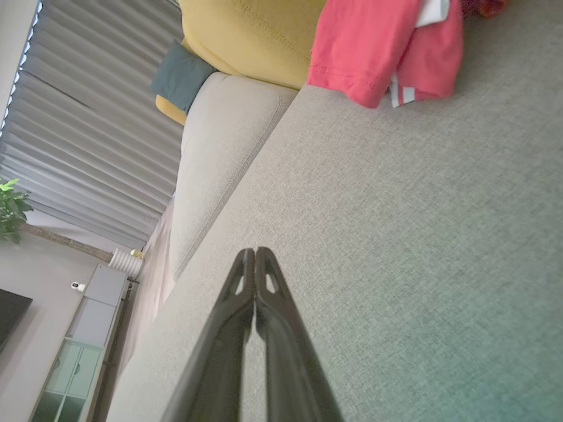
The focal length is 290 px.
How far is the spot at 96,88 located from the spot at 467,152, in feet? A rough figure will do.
Roughly 13 feet in a straight line.

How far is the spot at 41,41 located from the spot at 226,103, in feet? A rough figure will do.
Roughly 11 feet in a straight line.

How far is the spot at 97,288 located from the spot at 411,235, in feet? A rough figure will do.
Roughly 11 feet in a straight line.

